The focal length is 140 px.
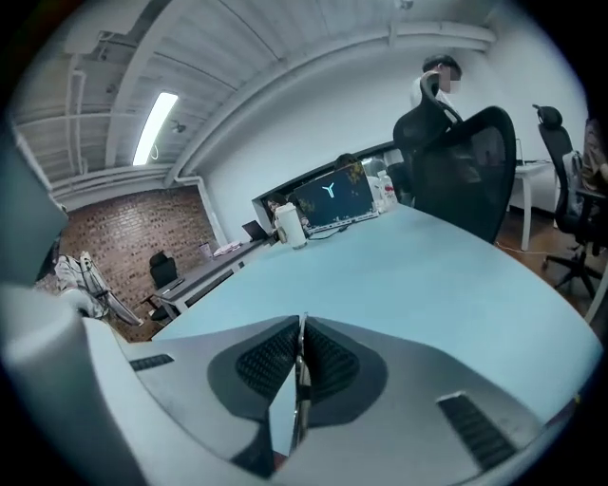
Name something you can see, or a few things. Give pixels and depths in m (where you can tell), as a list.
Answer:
- black office chair [465, 160]
- laptop [332, 201]: 0.655 m

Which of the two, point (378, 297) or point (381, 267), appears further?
point (381, 267)

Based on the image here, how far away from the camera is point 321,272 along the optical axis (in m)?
0.348

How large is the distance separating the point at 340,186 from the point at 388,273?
479 millimetres

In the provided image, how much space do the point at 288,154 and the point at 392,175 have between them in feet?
4.867

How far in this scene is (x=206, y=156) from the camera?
2.119 metres

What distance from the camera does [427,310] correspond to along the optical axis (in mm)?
138

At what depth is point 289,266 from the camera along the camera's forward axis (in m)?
0.474

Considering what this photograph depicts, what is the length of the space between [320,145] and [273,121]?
82.0 cm

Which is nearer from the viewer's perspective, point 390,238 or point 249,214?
point 390,238

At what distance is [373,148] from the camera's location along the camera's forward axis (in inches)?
60.91

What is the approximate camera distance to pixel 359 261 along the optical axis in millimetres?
328

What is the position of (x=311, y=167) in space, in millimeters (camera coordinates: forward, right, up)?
(1849, 93, 1029)

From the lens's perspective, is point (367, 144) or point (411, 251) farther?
point (367, 144)

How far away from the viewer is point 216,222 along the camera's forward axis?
234.9 cm

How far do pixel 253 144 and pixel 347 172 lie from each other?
6.695ft

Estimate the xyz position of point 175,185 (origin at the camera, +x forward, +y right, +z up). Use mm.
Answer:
(1987, -2356, 1028)

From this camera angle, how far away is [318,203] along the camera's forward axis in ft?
2.250
